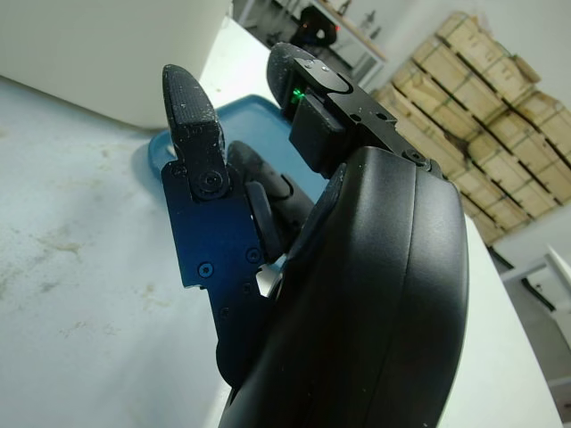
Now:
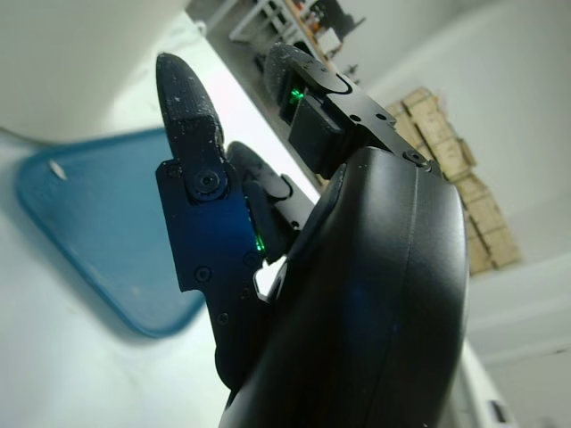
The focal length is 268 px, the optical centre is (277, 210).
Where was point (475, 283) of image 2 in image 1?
[565, 212]
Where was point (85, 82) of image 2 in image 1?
[185, 56]
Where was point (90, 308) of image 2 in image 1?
hidden
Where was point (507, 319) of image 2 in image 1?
out of view
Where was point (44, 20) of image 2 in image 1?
out of view
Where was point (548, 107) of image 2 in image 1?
out of view
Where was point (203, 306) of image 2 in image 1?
hidden
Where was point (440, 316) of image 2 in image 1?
on the gripper
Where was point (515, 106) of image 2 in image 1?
[566, 4]
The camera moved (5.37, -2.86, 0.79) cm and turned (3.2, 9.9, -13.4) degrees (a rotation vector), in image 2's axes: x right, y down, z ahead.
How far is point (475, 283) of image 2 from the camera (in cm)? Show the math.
In image 1: (565, 212)
Lens distortion: too large to triangulate
Estimated depth ~ 291.3 cm
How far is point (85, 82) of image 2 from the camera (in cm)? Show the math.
In image 1: (185, 56)
Lens distortion: small
With the camera's turn undone = (185, 56) rotated by (-3.2, -9.9, 13.4) degrees = (173, 43)
Parallax in x = 173 - 85 = 88 px
Pixels from centre = 173 - 277 = -104 px
Depth = (focal length * move right - pixels from centre * move ahead) / parallax = (268 * 5.37 - (-104) * 0.79) / 88 = (1439.16 - (-82.16)) / 88 = 1521.32 / 88 = 17.3 cm
